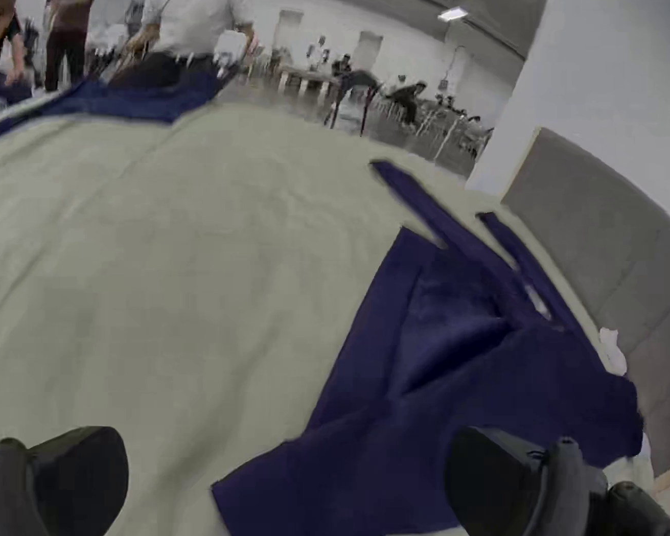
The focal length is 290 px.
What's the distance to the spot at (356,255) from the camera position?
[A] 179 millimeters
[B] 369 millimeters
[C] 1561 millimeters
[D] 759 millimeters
[B] 369 millimeters
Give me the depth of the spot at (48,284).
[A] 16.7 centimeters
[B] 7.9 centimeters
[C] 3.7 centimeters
[A] 16.7 centimeters
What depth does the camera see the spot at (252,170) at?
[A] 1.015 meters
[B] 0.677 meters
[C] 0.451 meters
[C] 0.451 meters
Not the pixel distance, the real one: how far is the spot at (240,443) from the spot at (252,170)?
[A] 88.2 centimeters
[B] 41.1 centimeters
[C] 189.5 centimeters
[B] 41.1 centimeters
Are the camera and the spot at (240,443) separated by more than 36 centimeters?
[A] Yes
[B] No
[B] No
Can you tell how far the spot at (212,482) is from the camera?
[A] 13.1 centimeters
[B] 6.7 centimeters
[A] 13.1 centimeters
